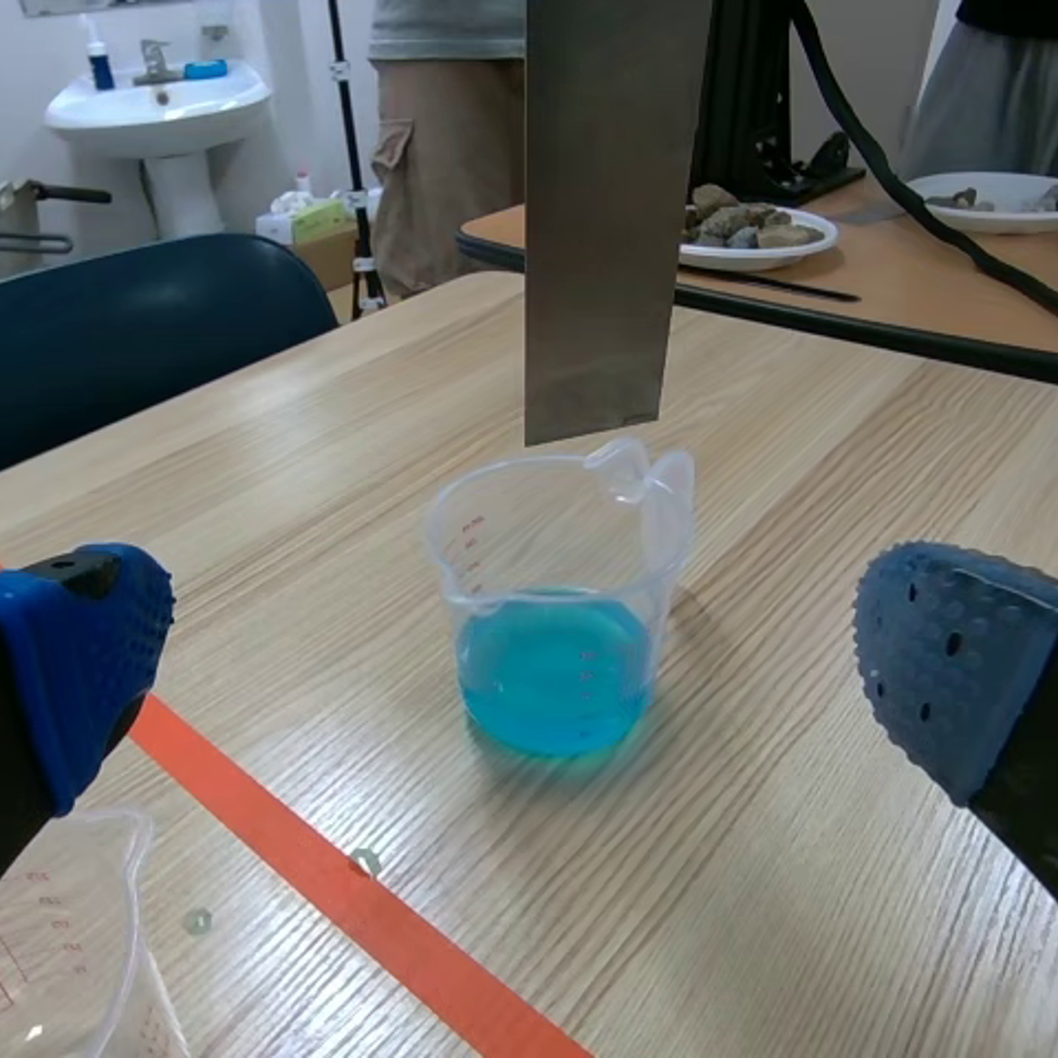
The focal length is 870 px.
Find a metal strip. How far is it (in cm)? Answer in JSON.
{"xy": [611, 67], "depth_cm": 19.0}
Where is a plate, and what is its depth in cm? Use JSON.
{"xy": [1008, 188], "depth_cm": 86.9}
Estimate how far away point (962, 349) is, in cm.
59.7
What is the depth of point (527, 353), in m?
0.238
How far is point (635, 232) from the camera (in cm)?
21.8
